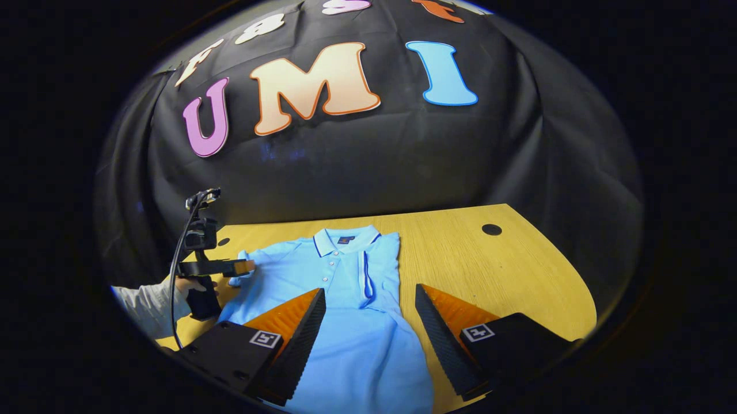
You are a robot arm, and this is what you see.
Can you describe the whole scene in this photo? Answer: A light blue polo shirt is laid out on a yellowish wooden table, with the two jaws of a gripper reaching in from the bottom of the view. At the left, another gripper device with a cable is at the shirt's sleeve, next to a grey-sleeved arm. Behind the table hangs a black cloth with large colourful letters on it.
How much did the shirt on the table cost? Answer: The photo can't tell me what the shirt cost.
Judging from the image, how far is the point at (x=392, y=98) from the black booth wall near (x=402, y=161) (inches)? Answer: 7.8 inches
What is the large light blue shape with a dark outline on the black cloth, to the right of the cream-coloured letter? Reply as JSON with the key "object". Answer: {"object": "letter I"}
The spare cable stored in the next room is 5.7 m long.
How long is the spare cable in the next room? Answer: The spare cable is 5.7 m long.
